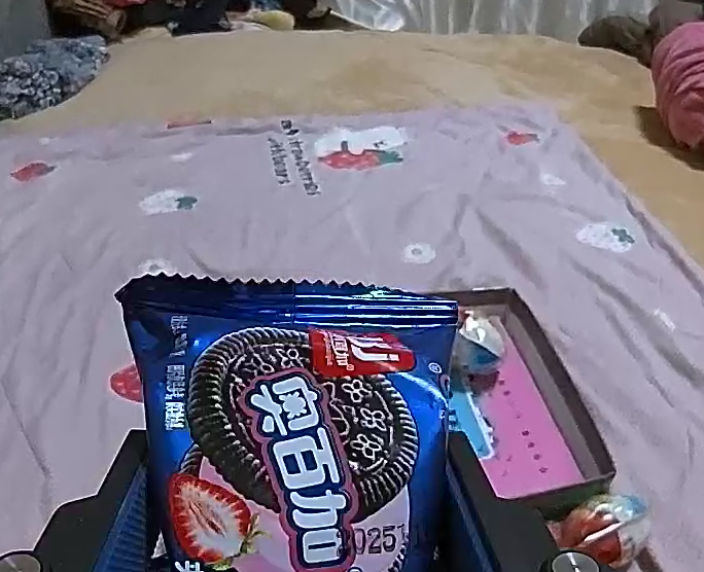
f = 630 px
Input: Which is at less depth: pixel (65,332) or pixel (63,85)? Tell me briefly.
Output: Pixel (65,332) is in front.
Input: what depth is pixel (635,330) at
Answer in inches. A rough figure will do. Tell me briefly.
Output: 23 inches or so.
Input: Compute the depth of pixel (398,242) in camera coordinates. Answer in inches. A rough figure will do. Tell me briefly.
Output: The depth is 27 inches.
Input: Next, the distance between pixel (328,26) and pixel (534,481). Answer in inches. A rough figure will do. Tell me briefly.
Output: Best guess: 84 inches.
